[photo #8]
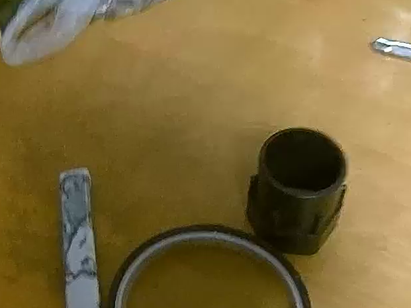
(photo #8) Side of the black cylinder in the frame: right.
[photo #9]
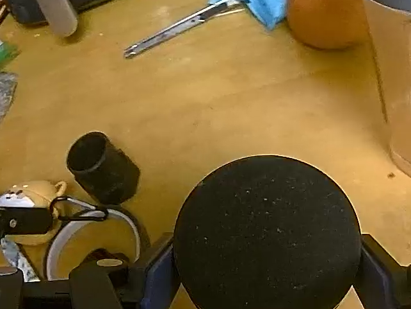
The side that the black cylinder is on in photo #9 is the left.
